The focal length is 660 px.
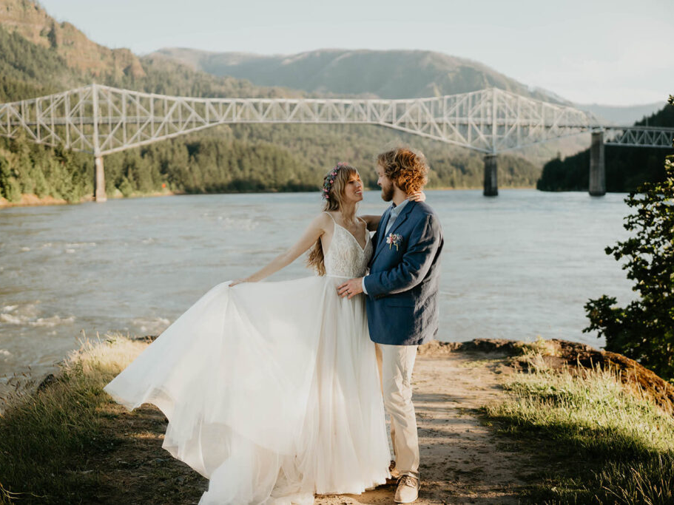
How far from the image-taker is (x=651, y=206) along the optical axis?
5.85 m

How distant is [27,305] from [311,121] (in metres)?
56.7

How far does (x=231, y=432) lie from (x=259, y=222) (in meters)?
34.6

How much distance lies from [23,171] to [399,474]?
52.1 metres

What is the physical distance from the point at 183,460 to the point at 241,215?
1650 inches

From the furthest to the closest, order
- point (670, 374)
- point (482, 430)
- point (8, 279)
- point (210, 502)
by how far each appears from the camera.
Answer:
point (8, 279) > point (670, 374) > point (482, 430) > point (210, 502)

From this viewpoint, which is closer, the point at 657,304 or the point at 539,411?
the point at 539,411

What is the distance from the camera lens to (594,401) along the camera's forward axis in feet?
14.9

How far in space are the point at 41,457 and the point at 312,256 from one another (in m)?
2.08

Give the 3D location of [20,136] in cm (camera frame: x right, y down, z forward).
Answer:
(-2997, -1099, 6164)

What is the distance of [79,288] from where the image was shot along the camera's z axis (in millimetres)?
15542

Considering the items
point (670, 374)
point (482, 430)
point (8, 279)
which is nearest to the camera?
point (482, 430)

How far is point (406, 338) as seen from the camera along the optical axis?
315cm

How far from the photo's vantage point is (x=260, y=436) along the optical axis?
126 inches

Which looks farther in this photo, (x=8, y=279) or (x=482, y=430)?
(x=8, y=279)

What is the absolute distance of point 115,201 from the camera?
220 ft

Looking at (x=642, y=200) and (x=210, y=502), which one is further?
(x=642, y=200)

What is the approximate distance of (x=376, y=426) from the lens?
332 centimetres

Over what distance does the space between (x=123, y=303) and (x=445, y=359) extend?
28.8 feet

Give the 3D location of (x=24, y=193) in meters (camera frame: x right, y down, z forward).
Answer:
(-23.69, -4.49, 49.43)

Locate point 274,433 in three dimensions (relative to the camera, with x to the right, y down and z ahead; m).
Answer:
(-0.30, 0.89, 3.21)

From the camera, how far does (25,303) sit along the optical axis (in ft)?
44.0

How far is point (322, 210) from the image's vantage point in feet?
11.0
